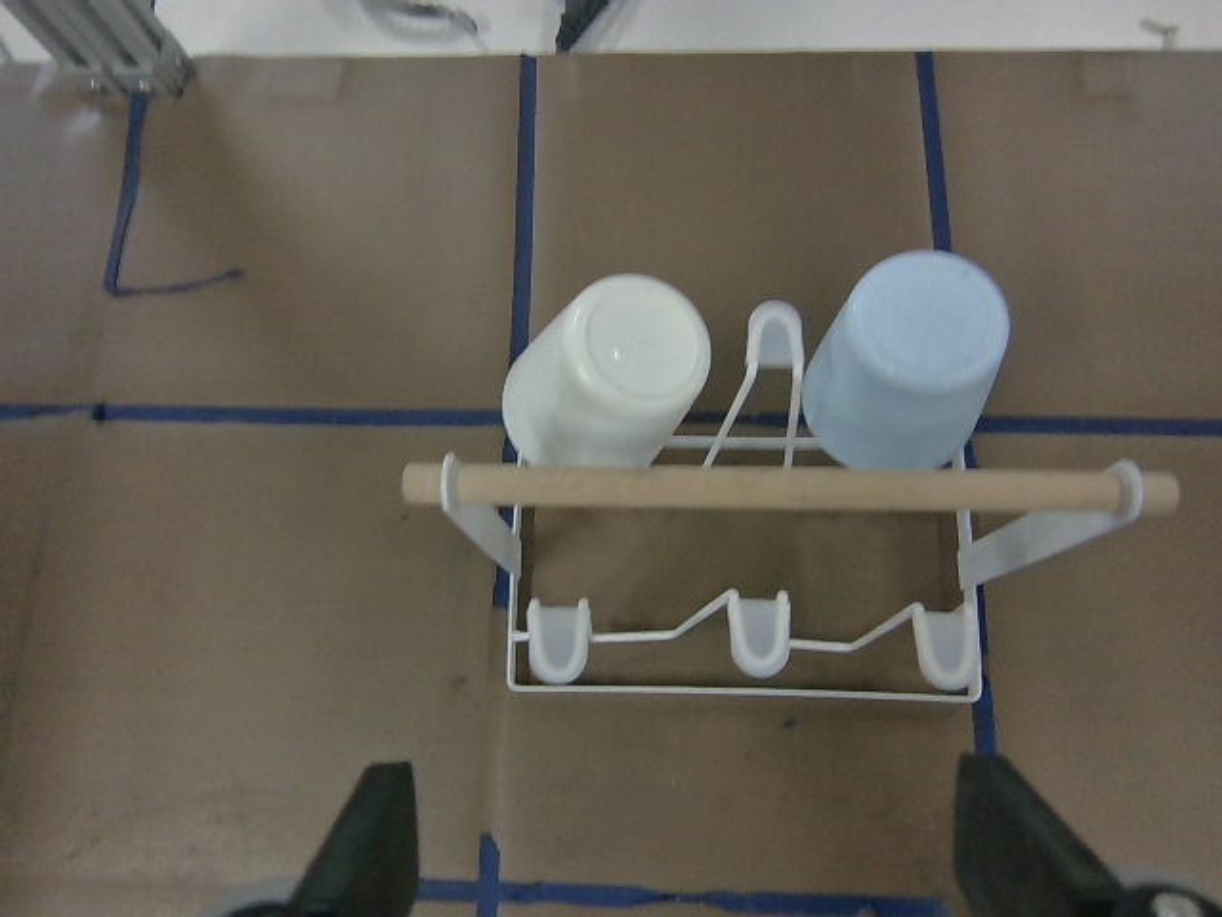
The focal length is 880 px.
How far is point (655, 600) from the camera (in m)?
0.451
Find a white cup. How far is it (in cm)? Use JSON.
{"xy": [606, 373], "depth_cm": 31.2}
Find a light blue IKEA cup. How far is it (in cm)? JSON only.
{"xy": [902, 362], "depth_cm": 33.4}
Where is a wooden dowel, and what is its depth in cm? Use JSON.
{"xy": [764, 488], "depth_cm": 28.3}
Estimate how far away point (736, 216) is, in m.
0.506
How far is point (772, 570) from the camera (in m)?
0.452
